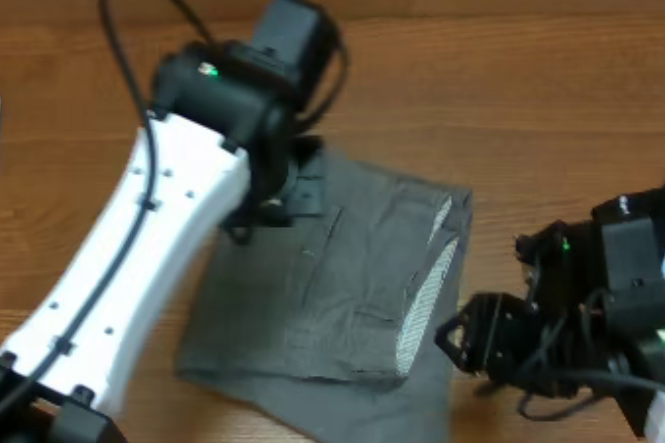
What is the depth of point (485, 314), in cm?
71.3
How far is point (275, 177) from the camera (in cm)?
64.3
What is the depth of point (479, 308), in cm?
72.3
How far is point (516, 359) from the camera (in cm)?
70.9
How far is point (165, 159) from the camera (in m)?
0.514
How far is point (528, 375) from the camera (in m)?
0.710
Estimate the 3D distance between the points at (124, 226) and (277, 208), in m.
0.229
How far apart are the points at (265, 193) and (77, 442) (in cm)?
27.7
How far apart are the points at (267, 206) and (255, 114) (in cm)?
17.6
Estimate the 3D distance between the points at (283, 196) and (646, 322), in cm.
28.0
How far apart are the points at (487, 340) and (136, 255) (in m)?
0.323
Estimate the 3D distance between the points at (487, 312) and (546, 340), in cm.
5.3
